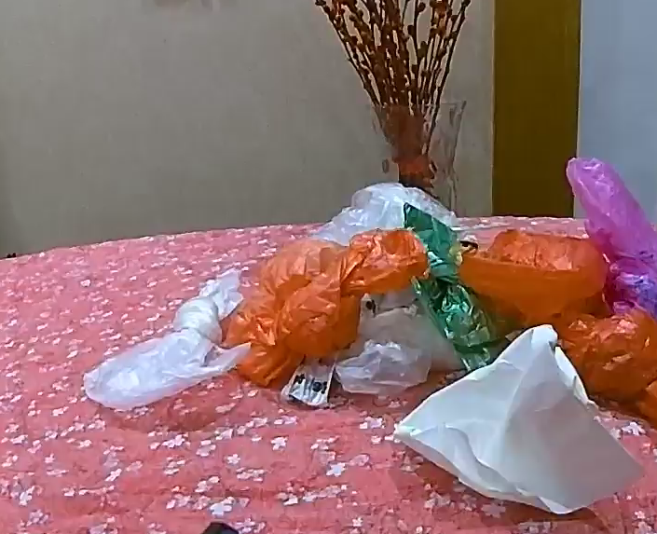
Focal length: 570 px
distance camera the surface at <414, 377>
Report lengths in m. 0.32 metres
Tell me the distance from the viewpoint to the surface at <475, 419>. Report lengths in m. 0.24 metres
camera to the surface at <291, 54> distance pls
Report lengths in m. 1.08 metres
